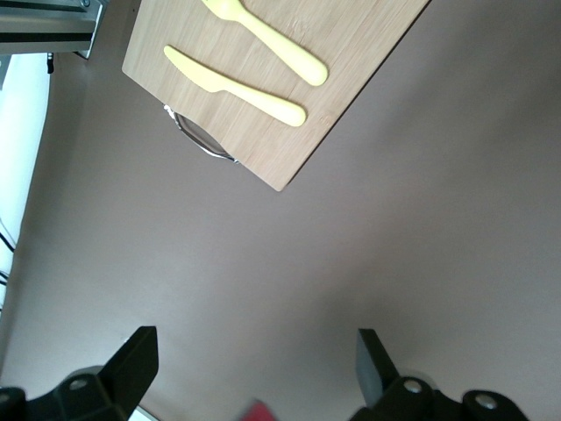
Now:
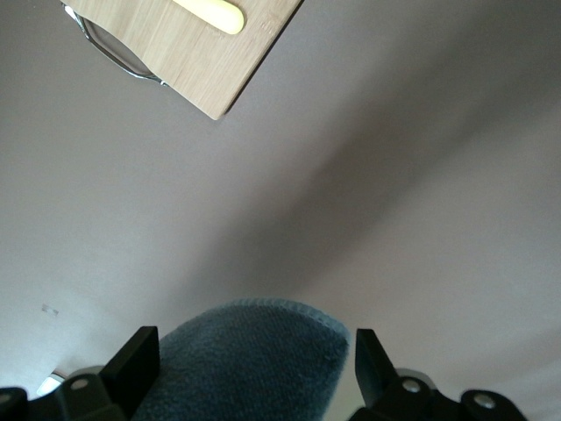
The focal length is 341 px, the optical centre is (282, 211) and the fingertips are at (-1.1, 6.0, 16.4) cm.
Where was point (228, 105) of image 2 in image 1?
[289, 179]
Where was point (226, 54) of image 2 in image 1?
[290, 141]
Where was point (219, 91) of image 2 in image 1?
[283, 169]
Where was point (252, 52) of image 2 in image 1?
[311, 139]
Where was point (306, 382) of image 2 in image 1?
out of view
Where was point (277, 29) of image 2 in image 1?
[333, 122]
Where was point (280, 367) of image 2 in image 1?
out of view
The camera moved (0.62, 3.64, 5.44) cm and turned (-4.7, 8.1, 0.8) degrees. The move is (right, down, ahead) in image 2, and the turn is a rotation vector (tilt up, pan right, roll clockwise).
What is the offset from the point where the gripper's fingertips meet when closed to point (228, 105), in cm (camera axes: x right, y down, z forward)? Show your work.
In image 1: (289, 179)
Lens distortion: small
Without the rotation = (289, 179) rotated by (4.7, -8.1, -0.8) degrees = (240, 150)
Disparity in y = 150 − 105 = 45 px
Pixels from centre = 150 − 211 = -61 px
Depth = (focal length × move down − pixels from centre × move ahead) / disparity = (341 × 3.64 − (-61) × 5.44) / 45 = (1241.24 − (-331.84)) / 45 = 1573.08 / 45 = 35.0 cm
Right of the camera = (x − centre x) × depth / focal length = (228 − 282) × 35.0 / 341 = -5.5 cm
Down from the camera = (y − centre y) × depth / focal length = (105 − 211) × 35.0 / 341 = -10.9 cm
From the fingertips = (right, down, depth) − fingertips = (-5.5, -10.9, 35.0) − (-1.1, 6.0, 16.4) = (-4.4, -16.9, 18.6) cm
Would closing now pinch that exact spot? no
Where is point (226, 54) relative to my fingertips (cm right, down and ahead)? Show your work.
In image 1: (290, 141)
Lens distortion: small
Without the rotation = (290, 141) rotated by (4.7, -8.1, -0.8) degrees = (240, 111)
Disparity in y = 111 − 54 = 57 px
Pixels from centre = 111 − 211 = -100 px
Depth = (focal length × move down − pixels from centre × move ahead) / disparity = (341 × 3.64 − (-100) × 5.44) / 57 = (1241.24 − (-544)) / 57 = 1785.24 / 57 = 31.3 cm
Right of the camera ≈ -5.2 cm
Down from the camera ≈ -14.5 cm
From the fingertips = (right, down, depth) − fingertips = (-5.2, -14.5, 31.3) − (-1.1, 6.0, 16.4) = (-4.1, -20.5, 14.9) cm
Would closing now pinch that exact spot? no
